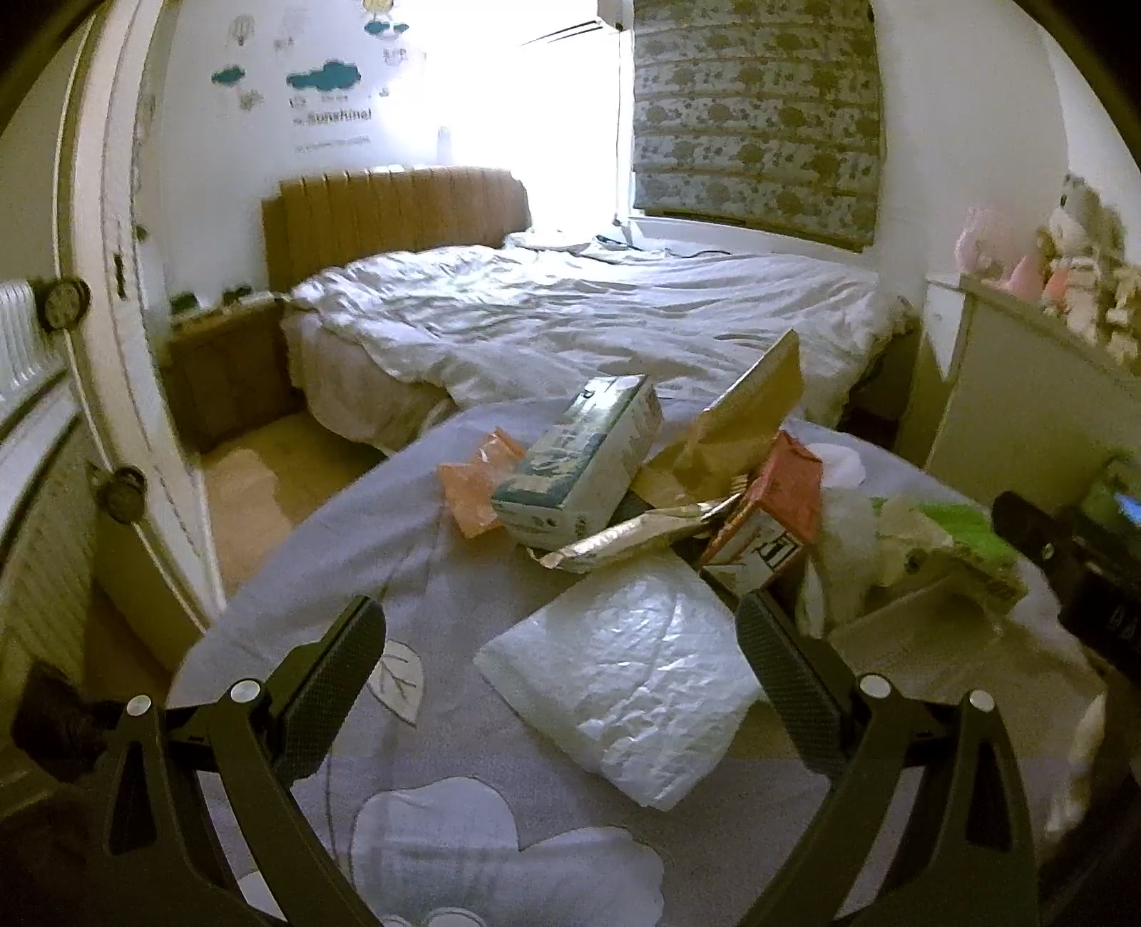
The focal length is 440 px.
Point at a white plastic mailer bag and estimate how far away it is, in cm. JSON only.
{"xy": [632, 671], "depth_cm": 16.1}
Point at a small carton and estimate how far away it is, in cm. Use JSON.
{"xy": [564, 490], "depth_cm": 21.7}
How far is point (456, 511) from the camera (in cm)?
24.8
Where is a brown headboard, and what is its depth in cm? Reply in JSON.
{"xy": [330, 220], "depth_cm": 165.0}
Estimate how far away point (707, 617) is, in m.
0.174
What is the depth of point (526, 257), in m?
2.095
